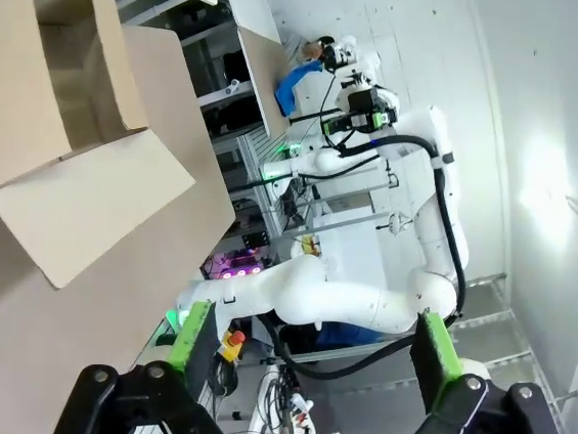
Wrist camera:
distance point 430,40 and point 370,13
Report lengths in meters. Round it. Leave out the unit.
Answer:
0.5
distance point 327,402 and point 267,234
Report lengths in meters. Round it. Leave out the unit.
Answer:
1.7
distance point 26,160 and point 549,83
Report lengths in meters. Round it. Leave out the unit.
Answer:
2.6
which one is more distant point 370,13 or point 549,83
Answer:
point 370,13
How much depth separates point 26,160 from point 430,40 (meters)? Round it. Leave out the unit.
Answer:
2.4
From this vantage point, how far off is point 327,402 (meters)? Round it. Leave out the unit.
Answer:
2.8
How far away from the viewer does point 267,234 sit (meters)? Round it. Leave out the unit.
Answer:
2.1
